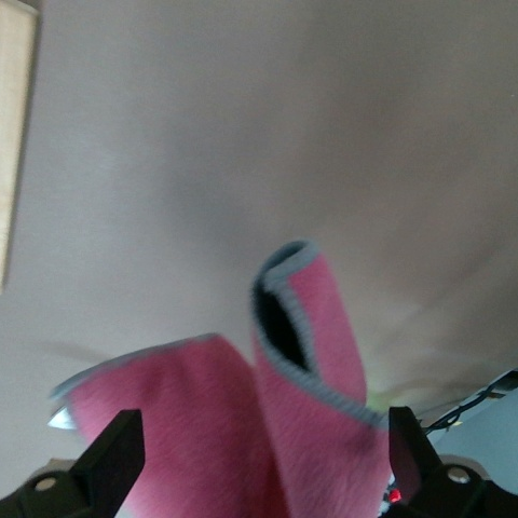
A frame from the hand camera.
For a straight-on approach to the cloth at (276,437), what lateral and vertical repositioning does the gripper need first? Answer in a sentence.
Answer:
Before approaching the cloth, the arm must first move 0.4 centimeters to the right and 0.4 centimeters down.
